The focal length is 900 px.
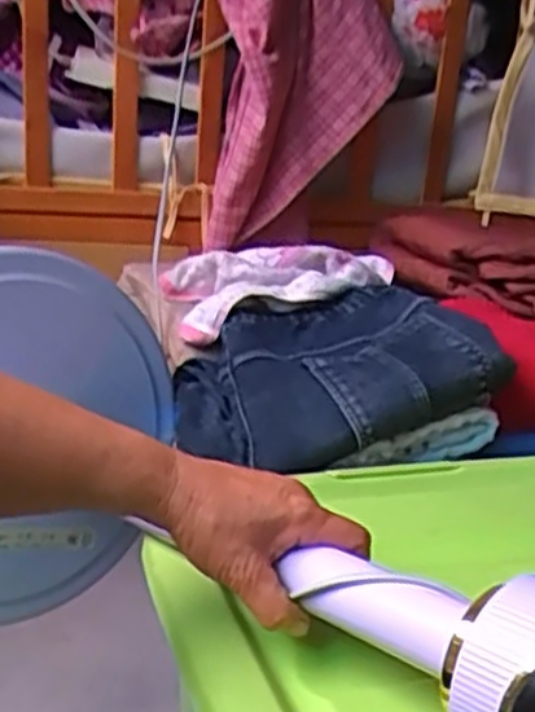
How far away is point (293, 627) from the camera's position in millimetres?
501

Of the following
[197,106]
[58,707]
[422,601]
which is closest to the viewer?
[422,601]

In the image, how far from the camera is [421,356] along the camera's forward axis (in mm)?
820

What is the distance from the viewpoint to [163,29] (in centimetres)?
105.1

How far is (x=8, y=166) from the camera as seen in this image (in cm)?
108.8

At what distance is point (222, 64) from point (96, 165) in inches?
7.59

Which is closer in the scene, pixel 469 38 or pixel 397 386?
pixel 397 386

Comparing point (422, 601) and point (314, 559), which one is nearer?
point (422, 601)

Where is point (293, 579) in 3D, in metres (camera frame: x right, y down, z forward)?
(0.014, 0.123, 0.493)

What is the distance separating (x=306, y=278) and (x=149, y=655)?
0.49 metres

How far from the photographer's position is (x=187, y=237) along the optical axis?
1.15 metres

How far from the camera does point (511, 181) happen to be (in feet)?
4.29

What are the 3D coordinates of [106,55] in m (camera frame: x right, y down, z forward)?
(-0.186, -0.347, 1.066)

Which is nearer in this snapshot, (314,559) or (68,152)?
(314,559)

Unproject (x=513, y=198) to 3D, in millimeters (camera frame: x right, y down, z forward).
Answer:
(352, -224, 1306)

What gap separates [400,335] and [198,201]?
15.49 inches

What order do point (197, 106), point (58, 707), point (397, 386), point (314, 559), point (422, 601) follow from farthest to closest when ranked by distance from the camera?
point (197, 106), point (58, 707), point (397, 386), point (314, 559), point (422, 601)

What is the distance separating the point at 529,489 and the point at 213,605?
1.075ft

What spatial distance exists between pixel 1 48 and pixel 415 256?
22.09 inches

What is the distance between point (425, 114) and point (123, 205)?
393 mm

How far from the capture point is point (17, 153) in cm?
109.0

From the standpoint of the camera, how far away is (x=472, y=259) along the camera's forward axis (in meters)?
1.02

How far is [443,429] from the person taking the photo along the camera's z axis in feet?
2.73
